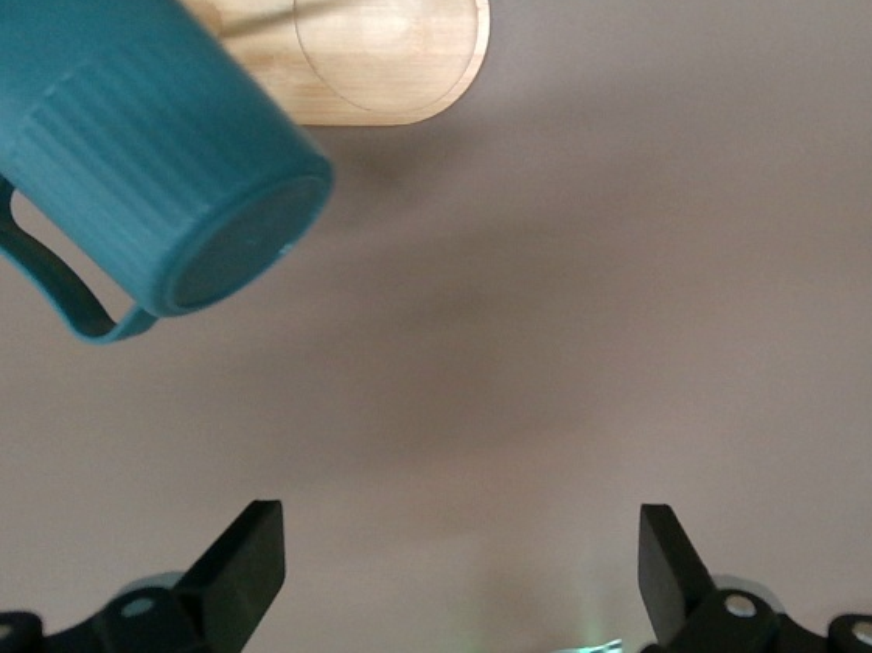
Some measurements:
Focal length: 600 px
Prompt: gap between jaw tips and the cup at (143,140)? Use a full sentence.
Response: The distance from the fingertips to the cup at (143,140) is 13.7 centimetres.

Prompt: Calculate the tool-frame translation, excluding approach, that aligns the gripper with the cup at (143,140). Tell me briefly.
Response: Shift 9.0 centimetres to the left and 10.2 centimetres up.

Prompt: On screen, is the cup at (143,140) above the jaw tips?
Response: Yes.

